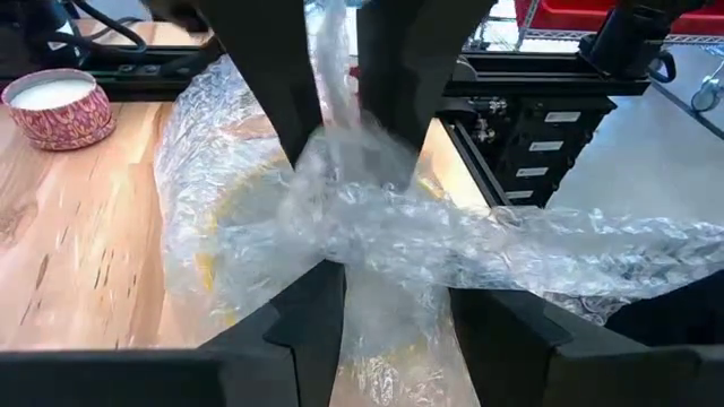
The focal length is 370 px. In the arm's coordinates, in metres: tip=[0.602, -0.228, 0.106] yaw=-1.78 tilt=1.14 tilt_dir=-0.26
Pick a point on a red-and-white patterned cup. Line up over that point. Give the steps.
Red-and-white patterned cup: pixel (69, 126)
Where the gripper would land: (363, 388)
Error right in the image ≈ -0.218 m
Error up in the image ≈ 0.163 m
Image right, in the arm's axes = (cos(yaw), sin(yaw)) = (cos(-1.78), sin(-1.78)) = (-0.208, -0.978)
Image up, in the arm's axes = (-sin(yaw), cos(yaw)) = (0.978, -0.208)
Move = error right · image right + error up · image up = -0.218 · (-0.208, -0.978) + 0.163 · (0.978, -0.208) = (0.205, 0.179) m
Goal = tip + move = (0.602, -0.228) + (0.205, 0.179) = (0.807, -0.049) m
Length of the move = √(0.205² + 0.179²) = 0.272 m
Already lined up (within 0.02 m)? 0.272 ≥ 0.02, so no
